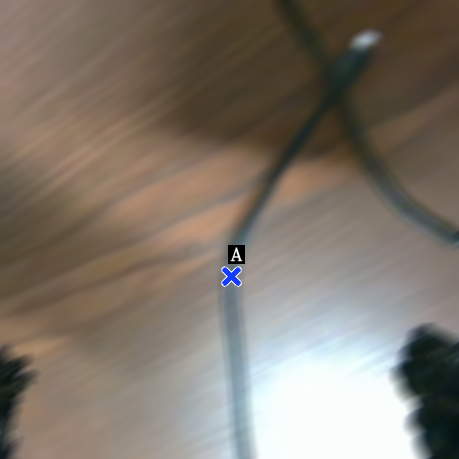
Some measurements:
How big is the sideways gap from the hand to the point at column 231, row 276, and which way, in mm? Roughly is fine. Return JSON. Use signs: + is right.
{"right_mm": 17}
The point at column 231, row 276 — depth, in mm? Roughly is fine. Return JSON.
{"answer_mm": 213}
